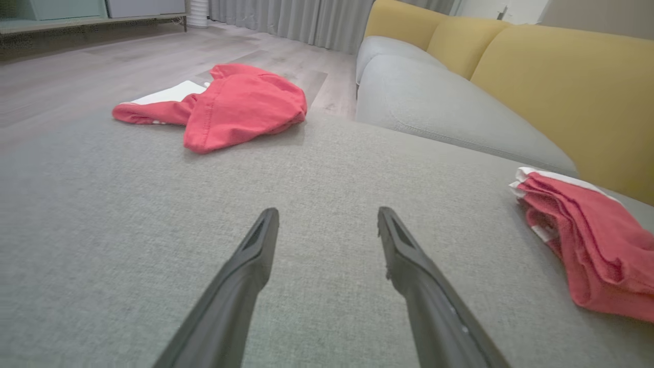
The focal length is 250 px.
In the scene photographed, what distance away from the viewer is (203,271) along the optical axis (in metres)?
0.163

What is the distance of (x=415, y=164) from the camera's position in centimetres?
32.2

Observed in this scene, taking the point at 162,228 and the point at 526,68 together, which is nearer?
the point at 162,228

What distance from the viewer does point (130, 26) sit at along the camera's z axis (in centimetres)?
214.9

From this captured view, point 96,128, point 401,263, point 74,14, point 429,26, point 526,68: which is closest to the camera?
point 401,263

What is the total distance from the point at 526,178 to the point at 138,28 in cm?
310.1

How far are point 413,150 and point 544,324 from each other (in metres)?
0.246

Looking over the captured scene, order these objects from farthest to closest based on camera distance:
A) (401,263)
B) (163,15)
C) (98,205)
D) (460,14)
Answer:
(460,14)
(163,15)
(98,205)
(401,263)

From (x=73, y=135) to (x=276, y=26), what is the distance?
3749mm

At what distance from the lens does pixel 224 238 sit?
0.183 m

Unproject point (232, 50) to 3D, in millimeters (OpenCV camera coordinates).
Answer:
(-842, -1286, 2186)

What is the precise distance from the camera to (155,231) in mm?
177

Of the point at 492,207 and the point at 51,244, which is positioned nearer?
the point at 51,244

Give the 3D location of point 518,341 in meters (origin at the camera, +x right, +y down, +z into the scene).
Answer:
(0.132, 0.101, 0.167)

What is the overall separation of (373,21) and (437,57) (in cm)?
81.9

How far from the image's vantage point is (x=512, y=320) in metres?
0.177

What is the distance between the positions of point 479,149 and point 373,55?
118.4 cm

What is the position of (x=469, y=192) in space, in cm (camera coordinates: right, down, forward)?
(16.6, -0.4, 29.0)

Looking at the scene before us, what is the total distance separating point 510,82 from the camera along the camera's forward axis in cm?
108.5

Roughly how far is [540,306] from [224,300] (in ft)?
0.782

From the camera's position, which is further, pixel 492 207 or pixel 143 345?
pixel 492 207

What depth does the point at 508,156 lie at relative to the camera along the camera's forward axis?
23.82 inches

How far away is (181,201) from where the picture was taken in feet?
0.661
